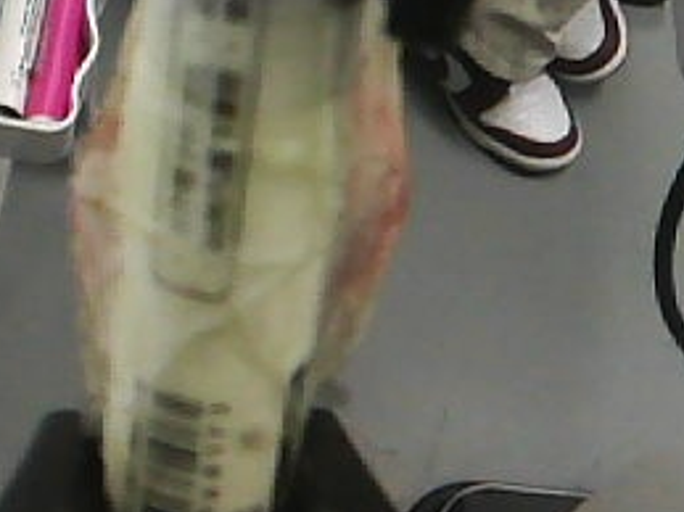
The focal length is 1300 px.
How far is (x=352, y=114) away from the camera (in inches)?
3.58

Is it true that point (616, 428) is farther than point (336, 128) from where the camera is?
Yes

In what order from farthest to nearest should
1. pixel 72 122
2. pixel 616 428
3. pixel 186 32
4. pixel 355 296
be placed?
pixel 616 428
pixel 72 122
pixel 355 296
pixel 186 32

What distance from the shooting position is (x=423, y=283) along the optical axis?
49.06 inches

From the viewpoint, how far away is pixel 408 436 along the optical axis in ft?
3.885

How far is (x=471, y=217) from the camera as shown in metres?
1.282

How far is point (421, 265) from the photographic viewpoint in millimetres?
1255

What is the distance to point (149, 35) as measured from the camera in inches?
3.28

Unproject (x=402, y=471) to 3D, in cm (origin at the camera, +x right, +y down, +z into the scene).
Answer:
(5.1, 18.6, 117.1)

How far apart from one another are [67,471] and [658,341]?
1.196 m

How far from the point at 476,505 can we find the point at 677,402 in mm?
296

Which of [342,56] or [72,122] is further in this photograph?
[72,122]

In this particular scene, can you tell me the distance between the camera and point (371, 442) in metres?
1.178

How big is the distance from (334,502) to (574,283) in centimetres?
119.0

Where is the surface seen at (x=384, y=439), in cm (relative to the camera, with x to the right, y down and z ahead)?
(3.5, 16.0, 118.0)

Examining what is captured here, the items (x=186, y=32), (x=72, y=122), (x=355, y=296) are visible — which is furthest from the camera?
(x=72, y=122)

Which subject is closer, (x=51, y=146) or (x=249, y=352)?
(x=249, y=352)

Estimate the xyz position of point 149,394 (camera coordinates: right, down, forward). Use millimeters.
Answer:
(-13, 9, 89)

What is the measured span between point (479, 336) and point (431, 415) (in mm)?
91

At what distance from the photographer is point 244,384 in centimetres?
8.7

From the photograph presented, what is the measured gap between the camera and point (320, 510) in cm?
9.6

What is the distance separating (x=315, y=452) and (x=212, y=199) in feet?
0.095
